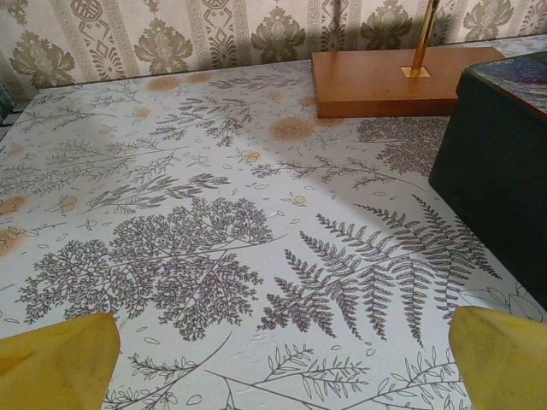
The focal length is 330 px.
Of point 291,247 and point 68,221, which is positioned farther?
point 68,221

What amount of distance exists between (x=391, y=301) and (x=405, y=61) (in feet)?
0.964

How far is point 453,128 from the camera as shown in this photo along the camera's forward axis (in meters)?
0.212

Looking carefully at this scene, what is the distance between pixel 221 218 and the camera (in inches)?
9.23

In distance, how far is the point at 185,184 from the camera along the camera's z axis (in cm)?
26.1

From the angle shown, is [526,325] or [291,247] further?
[291,247]

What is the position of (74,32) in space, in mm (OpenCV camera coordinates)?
(-231, -198, 377)

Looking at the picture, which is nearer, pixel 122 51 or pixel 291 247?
pixel 291 247

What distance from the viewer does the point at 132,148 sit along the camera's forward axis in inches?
11.83

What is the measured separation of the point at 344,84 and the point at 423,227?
17.8cm

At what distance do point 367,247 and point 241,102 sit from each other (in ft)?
0.710

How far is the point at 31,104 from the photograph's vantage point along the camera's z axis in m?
0.370

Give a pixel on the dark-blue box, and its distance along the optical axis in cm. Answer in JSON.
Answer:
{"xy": [500, 162], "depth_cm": 18.2}

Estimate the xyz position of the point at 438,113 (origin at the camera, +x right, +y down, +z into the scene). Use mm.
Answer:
(154, -88, 315)

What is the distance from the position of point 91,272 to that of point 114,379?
0.235 feet

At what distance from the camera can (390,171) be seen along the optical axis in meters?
0.262

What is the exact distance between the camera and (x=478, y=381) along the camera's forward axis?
83 millimetres

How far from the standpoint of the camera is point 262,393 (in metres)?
0.154
